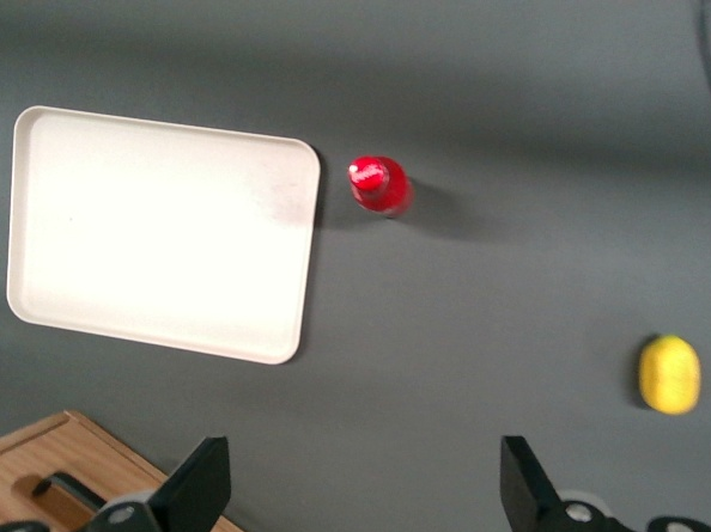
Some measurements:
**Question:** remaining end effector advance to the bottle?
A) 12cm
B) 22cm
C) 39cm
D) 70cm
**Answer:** B)

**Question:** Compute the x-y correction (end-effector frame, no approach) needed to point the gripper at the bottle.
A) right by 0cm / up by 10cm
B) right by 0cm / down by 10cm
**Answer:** A)

